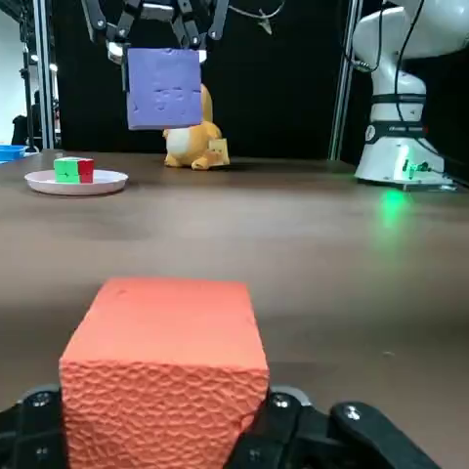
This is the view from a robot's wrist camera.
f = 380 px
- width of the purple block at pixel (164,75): 7 centimetres.
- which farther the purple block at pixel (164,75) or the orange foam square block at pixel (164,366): The purple block.
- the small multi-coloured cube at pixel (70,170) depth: 66 centimetres.
